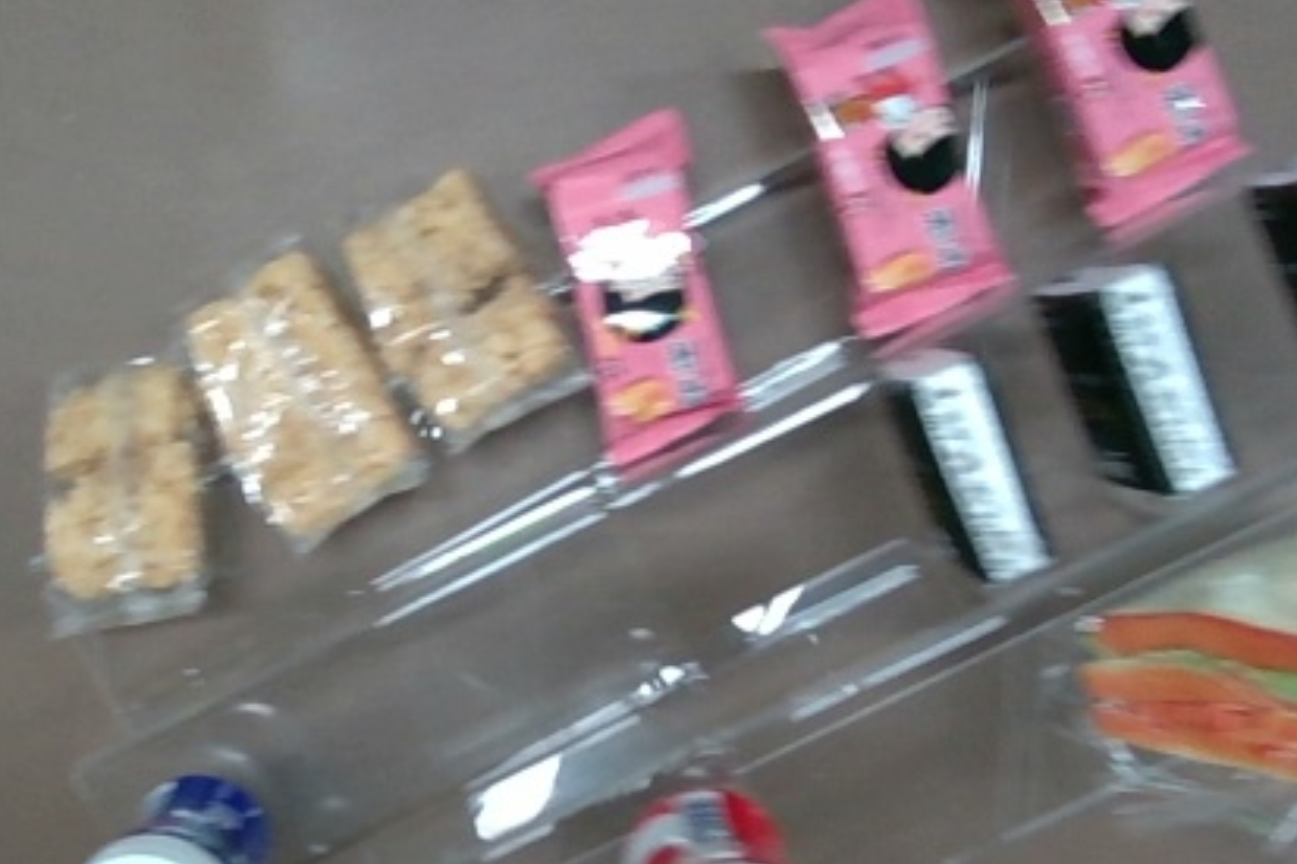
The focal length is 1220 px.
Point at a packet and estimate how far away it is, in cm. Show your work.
Position in the image: (868, 73)
Endpoints: (838, 13), (939, 317)
Size in pixels = sqrt((939 - 838)^2 + (317 - 13)^2) = 320 px
Actual size ≈ 11.8 cm
Distance = focal length * actual size / size in pixels = 1220 * 11.8 / 320 = 45.0 cm
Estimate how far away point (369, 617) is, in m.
0.55
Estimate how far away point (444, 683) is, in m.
0.55
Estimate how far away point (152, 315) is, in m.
0.52
